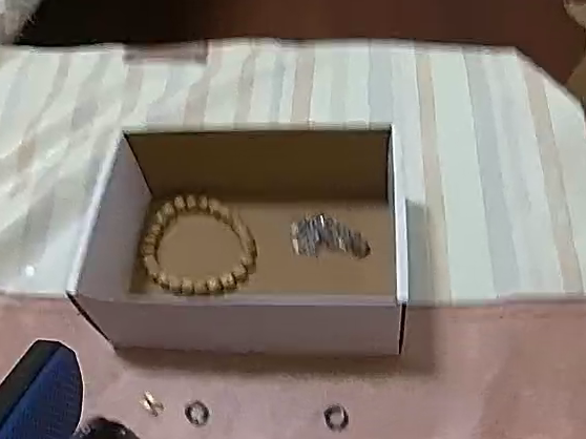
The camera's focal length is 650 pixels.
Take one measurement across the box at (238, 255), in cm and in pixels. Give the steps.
Physical size ~ 13.6 cm
Edges: (237, 352), (240, 130)
Size in the image = sqrt((240 - 237)**2 + (352 - 130)**2) = 222 px
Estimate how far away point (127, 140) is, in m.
0.403
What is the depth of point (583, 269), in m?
0.398
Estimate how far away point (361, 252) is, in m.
0.412
